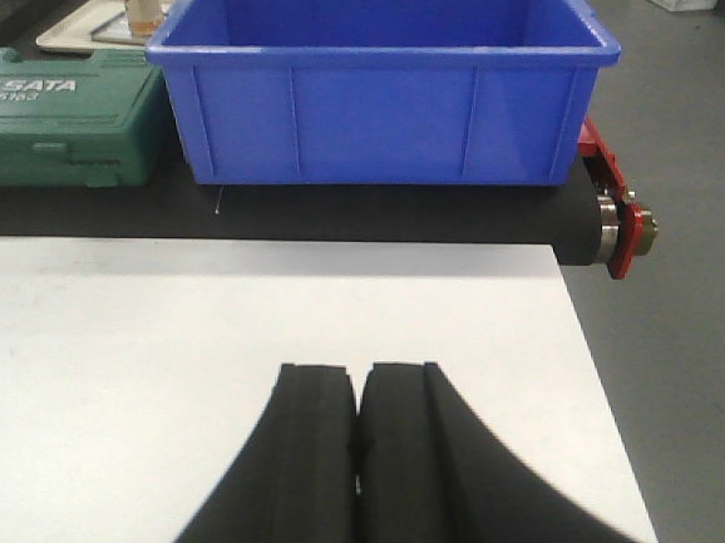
1. For this image, determine the depth of the spot at <40, 344>. (Unit: centimeters)
59.7
2. How much distance separates the camera from the spot at <182, 64> in centimeters?
61.5
3. What's the straight distance from the spot at <704, 443> over to the spot at <122, 18> in centimeters?
147.6
